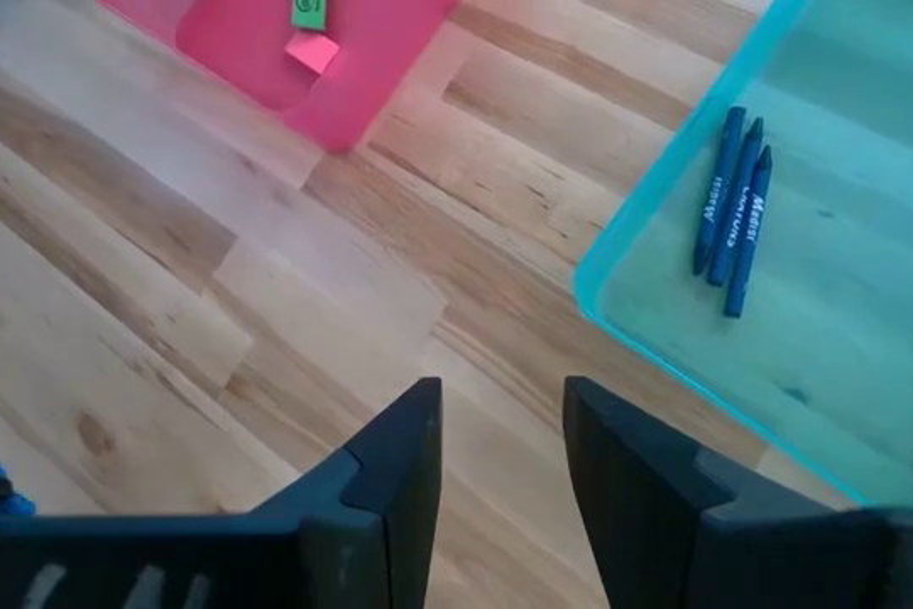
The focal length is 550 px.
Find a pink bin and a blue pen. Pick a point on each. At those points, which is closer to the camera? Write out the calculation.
Pink bin: at (234, 34), depth ≈ 36.6 cm
Blue pen: at (734, 124), depth ≈ 27.8 cm
Compare the depths: 27.8 < 36.6
Closer: blue pen
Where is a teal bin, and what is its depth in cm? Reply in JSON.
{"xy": [846, 366], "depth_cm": 25.7}
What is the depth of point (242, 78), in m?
0.36
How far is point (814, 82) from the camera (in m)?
0.28
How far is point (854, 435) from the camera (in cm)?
25.2
